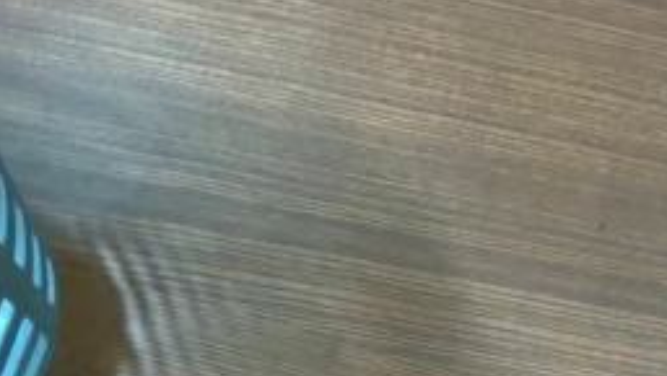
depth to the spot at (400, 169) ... 0.349 m
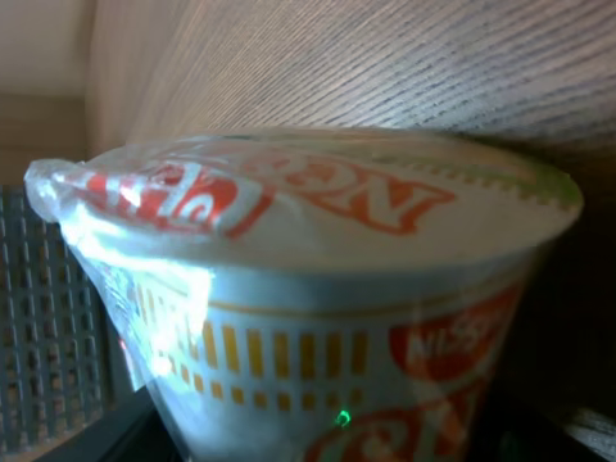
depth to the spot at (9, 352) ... 0.554 m
